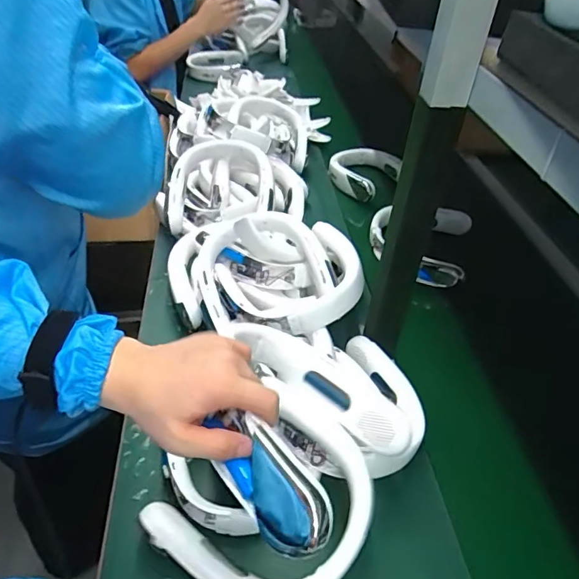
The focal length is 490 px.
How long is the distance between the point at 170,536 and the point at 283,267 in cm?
39.9

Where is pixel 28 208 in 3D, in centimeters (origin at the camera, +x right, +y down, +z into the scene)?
(-28.6, -8.9, 53.9)

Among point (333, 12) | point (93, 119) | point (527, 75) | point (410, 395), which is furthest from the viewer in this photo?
point (333, 12)

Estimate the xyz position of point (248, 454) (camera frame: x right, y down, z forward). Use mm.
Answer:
(-29, 117, 353)

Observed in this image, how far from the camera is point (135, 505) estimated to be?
0.57 meters

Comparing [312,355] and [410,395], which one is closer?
[312,355]

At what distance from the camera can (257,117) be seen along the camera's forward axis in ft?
4.06

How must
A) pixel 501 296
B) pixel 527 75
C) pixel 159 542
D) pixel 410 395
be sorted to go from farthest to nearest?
pixel 501 296 > pixel 410 395 > pixel 159 542 > pixel 527 75

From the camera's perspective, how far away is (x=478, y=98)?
487 mm

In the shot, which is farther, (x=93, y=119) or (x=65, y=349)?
(x=93, y=119)

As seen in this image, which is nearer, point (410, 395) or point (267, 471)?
point (267, 471)

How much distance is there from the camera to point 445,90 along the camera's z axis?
68.3 cm

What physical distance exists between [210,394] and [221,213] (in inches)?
25.23

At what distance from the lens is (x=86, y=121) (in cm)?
43.3

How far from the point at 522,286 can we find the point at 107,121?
2.716 ft

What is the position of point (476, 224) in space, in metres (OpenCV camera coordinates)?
(0.395, -0.138, 1.017)

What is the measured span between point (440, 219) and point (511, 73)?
645mm

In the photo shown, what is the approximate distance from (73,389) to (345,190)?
36.41 inches

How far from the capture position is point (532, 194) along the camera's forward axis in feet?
4.67

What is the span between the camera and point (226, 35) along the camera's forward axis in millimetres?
1815

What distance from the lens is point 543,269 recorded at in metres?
0.94

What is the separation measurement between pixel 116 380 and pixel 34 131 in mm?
229

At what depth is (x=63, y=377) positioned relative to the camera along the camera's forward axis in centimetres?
33.6
